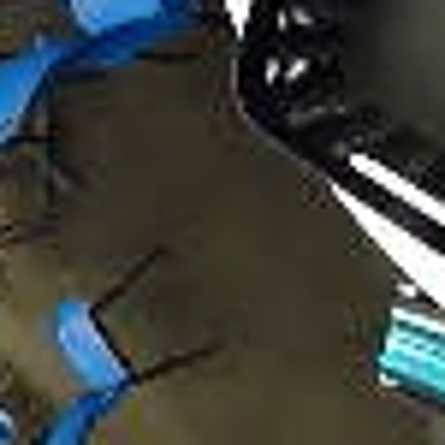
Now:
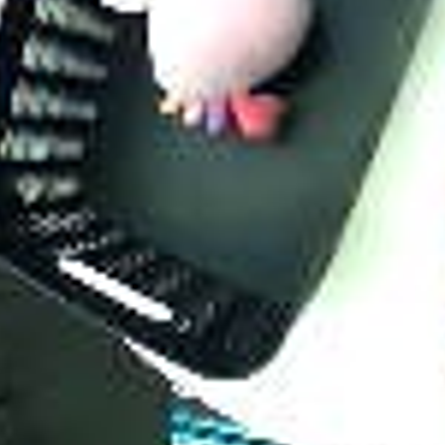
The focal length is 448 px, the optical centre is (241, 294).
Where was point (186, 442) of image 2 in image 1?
[404, 340]
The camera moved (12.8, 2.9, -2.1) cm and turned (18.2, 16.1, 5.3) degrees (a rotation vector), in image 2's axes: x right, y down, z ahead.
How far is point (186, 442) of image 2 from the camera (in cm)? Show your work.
Match in image 1: (404, 340)
Lens distortion: too large to triangulate
Depth by eye ≈ 53.8 cm
